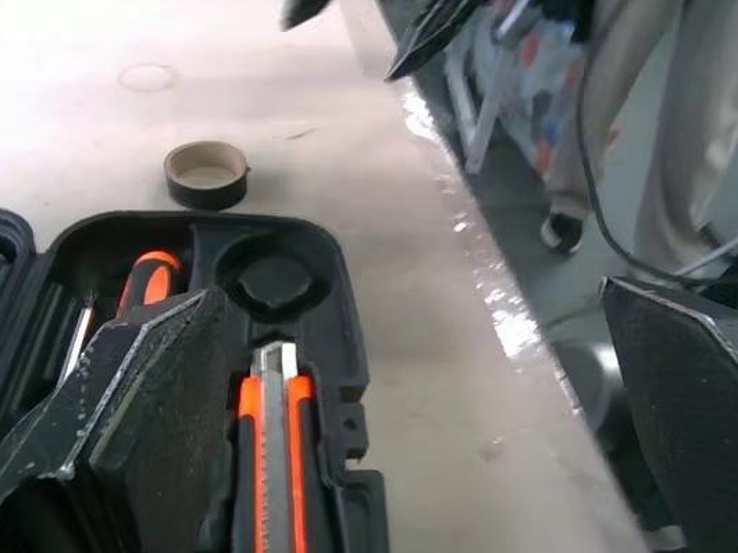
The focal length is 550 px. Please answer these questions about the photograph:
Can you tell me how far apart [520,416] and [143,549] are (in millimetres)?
211

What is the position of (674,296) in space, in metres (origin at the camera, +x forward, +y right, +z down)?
(0.084, 0.047, 0.003)

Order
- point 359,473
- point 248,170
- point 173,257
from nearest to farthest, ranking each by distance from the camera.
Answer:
point 359,473, point 173,257, point 248,170

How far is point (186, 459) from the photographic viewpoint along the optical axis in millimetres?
73

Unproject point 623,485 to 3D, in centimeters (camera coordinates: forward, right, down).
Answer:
(23.1, 10.8, 8.9)

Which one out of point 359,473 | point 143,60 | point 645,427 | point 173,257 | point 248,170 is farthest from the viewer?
point 143,60

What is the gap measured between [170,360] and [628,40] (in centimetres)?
132.2

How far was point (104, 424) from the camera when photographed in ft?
0.19

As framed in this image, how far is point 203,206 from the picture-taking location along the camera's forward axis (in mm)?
310

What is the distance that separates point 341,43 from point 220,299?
0.44 meters

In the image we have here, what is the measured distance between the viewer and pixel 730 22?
1.00 metres

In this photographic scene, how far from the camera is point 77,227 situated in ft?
0.82

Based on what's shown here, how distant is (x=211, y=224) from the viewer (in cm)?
27.2

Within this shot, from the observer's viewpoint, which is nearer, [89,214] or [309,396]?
[309,396]

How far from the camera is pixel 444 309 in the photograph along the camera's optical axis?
286 mm

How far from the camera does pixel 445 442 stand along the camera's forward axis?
0.23 m

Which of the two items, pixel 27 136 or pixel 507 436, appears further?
pixel 27 136

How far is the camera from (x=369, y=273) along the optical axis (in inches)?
11.65

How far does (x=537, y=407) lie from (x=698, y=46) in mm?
1105

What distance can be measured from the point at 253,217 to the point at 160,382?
0.21 metres

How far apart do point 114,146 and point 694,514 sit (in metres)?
0.35

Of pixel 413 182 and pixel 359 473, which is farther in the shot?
pixel 413 182

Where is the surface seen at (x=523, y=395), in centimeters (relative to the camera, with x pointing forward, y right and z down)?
(25.5, 7.2, 5.5)
